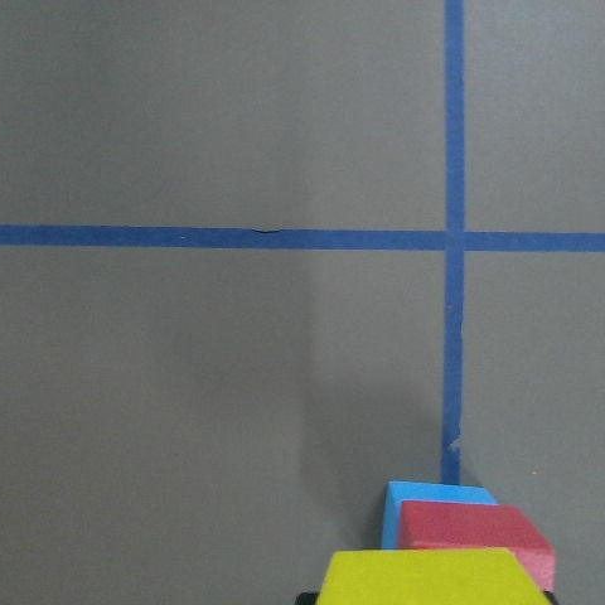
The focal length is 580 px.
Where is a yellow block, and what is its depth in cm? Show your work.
Pixel: (482, 576)
Edges: (325, 576), (528, 576)
Size in the image = 528 − 325 = 203 px
True size ≈ 5.0 cm
Distance = focal length × true size ÷ size in the image = 580 × 5.0 ÷ 203 = 14.3 cm
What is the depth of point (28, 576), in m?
0.271
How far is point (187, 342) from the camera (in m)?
0.279
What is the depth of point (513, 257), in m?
0.293
